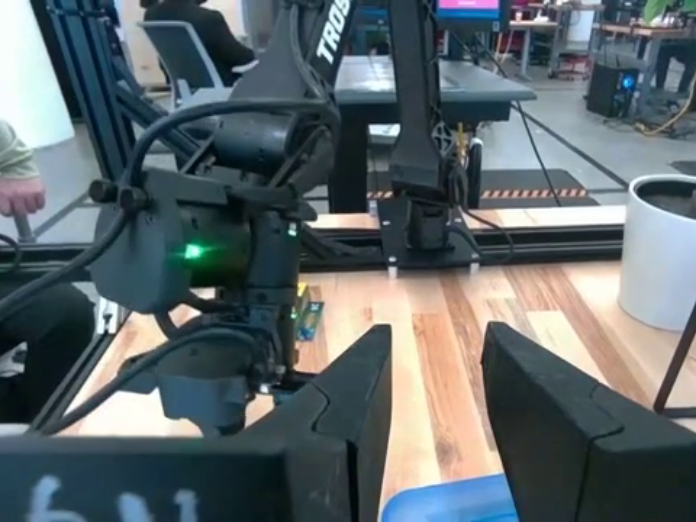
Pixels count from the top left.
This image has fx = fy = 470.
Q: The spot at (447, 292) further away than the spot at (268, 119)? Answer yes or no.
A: Yes.
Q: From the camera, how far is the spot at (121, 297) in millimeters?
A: 268
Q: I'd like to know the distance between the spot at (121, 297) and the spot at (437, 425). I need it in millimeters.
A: 268
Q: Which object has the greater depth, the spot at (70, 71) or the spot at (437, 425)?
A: spot at (70, 71)
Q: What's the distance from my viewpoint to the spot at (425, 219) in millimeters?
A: 586
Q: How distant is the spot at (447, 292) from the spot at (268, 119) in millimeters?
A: 343
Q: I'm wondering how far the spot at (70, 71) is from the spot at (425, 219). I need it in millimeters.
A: 413
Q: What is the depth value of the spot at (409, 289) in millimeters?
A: 576
